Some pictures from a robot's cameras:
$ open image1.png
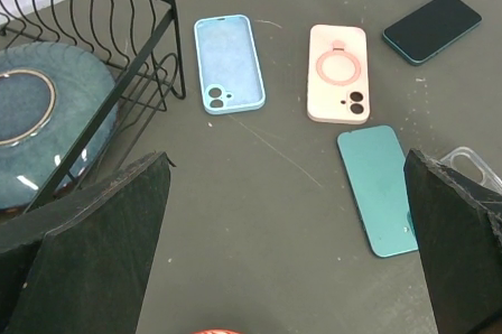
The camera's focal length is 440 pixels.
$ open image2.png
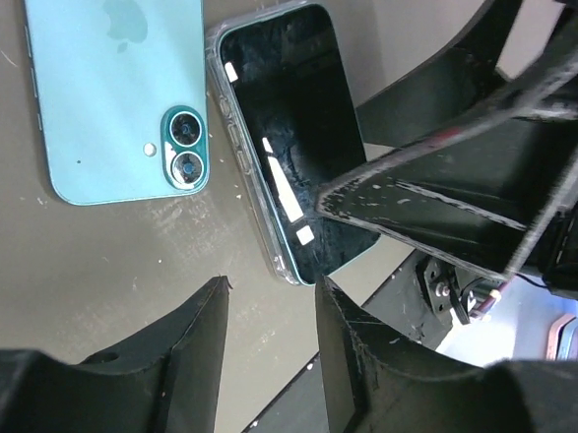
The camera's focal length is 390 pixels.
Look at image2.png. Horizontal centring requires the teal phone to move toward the right.
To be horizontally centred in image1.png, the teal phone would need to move left.
